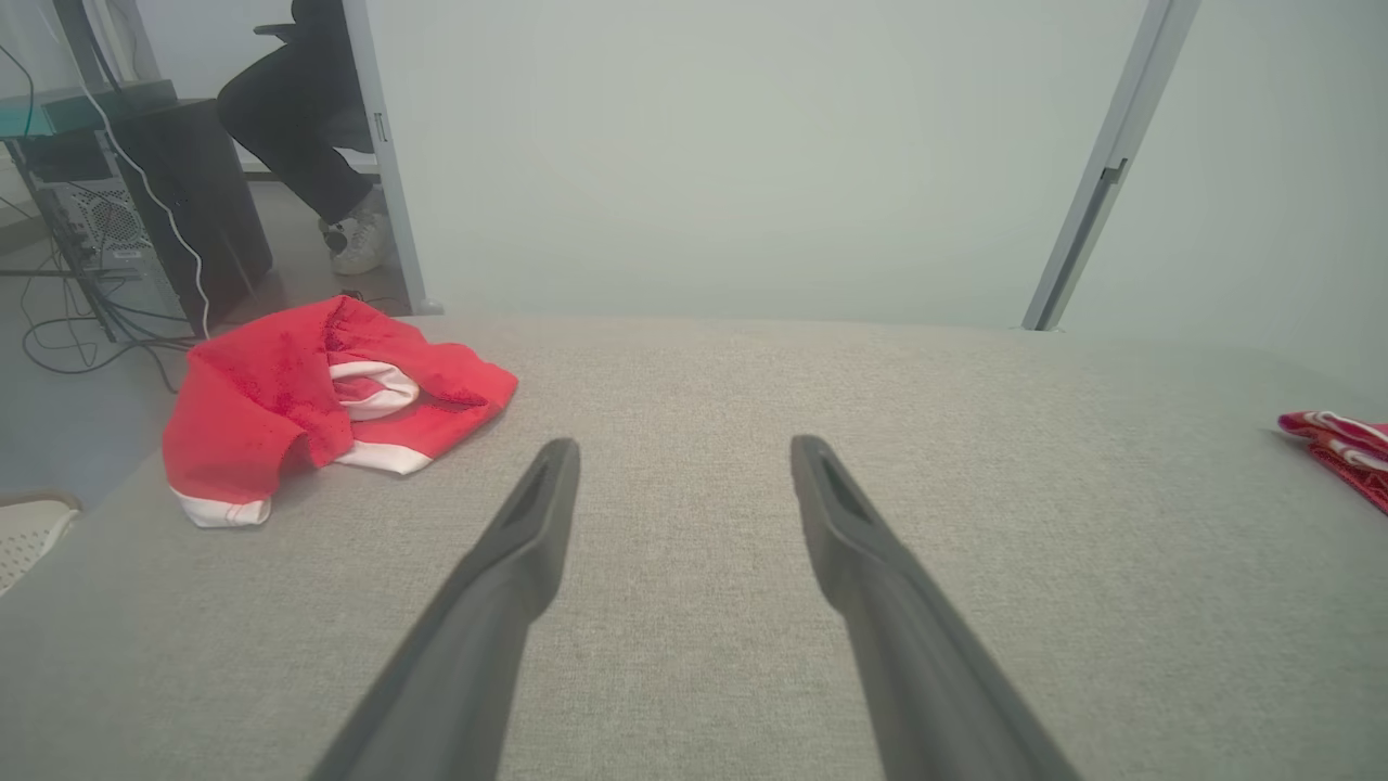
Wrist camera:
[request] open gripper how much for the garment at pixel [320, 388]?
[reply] Roughly 104 millimetres
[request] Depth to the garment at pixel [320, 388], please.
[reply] Roughly 322 millimetres
